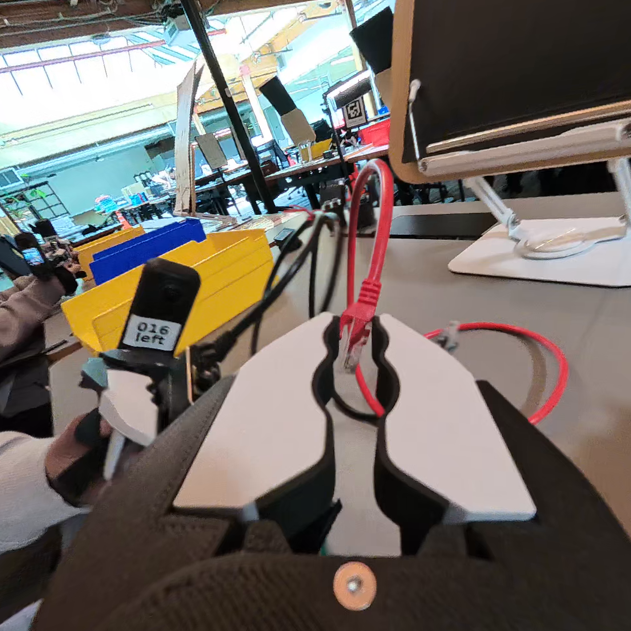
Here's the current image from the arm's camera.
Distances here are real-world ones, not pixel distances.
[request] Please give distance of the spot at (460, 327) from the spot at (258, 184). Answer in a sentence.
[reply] I get 1.63 m.
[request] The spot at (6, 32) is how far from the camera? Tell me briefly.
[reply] Close to 5.02 m.
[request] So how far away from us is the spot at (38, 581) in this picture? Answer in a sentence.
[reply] The camera is 1.20 m from the spot at (38, 581).
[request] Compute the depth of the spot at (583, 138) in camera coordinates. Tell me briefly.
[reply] 0.26 m.
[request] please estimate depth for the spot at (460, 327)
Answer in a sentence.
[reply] It's roughly 0.35 m from the lens.
